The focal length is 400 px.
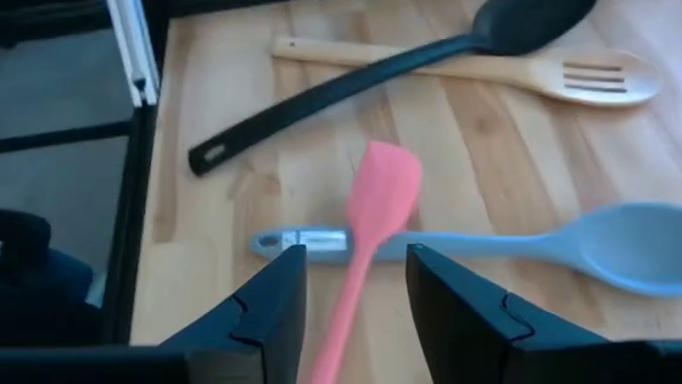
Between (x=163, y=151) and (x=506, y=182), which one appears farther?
(x=163, y=151)

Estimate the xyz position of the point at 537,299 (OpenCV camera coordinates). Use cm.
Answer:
(11.3, 6.2, 23.1)

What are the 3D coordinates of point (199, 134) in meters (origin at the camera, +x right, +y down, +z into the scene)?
(-0.110, -0.044, 0.304)

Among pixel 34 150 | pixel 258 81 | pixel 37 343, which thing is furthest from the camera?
pixel 34 150

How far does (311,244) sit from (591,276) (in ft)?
0.55

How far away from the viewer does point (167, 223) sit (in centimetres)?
26.6

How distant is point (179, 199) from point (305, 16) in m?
0.21

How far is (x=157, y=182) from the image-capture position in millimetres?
283

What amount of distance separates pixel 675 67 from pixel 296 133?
0.976 feet

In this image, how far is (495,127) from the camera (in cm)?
29.5

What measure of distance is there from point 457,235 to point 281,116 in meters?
0.15

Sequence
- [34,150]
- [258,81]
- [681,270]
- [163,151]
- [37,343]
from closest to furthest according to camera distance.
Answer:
[681,270] < [37,343] < [163,151] < [258,81] < [34,150]

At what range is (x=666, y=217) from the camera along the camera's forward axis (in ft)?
0.76

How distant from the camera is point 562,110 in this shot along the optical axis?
0.981 feet

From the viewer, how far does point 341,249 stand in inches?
9.25

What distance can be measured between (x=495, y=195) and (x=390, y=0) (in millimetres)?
219

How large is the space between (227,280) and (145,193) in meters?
0.10

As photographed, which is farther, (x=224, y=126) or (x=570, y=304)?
(x=224, y=126)

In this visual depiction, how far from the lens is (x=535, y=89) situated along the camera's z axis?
305mm

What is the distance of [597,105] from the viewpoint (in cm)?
29.5

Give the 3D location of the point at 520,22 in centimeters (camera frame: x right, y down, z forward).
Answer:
(14.4, -13.6, 32.4)

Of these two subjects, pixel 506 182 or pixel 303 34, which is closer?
pixel 506 182

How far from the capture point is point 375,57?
1.082ft
